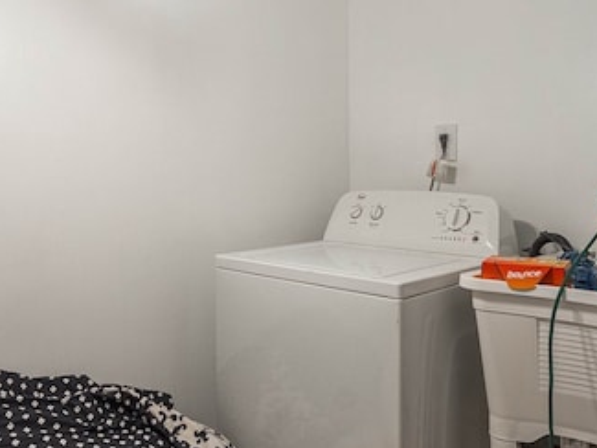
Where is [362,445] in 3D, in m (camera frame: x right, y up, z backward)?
(0.14, -0.49, -1.47)

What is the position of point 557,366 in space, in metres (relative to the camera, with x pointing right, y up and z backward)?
(0.50, -0.27, -1.28)

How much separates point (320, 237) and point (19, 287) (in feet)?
3.52

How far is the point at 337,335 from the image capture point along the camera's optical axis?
149 cm

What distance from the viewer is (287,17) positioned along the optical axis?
6.94 feet

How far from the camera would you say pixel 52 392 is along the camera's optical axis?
1.53 metres

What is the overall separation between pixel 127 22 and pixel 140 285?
0.75 meters

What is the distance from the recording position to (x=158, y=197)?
1813 millimetres

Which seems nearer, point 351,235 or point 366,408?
point 366,408

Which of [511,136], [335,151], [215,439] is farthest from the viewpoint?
[335,151]

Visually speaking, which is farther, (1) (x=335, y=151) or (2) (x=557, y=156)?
(1) (x=335, y=151)

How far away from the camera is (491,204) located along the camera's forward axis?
1757mm

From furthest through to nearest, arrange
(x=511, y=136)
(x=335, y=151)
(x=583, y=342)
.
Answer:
(x=335, y=151)
(x=511, y=136)
(x=583, y=342)

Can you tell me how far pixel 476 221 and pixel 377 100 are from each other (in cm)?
69

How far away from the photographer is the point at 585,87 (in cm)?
175

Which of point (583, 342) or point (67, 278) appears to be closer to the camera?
point (583, 342)

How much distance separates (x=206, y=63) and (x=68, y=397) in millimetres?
1024

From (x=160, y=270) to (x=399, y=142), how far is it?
0.93 m

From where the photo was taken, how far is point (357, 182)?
2350mm

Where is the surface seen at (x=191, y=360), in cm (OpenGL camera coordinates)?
(-32, -41, -192)

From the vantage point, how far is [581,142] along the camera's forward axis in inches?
69.7

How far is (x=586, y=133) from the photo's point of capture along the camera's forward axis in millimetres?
1758

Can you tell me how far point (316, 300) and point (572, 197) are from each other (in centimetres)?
80
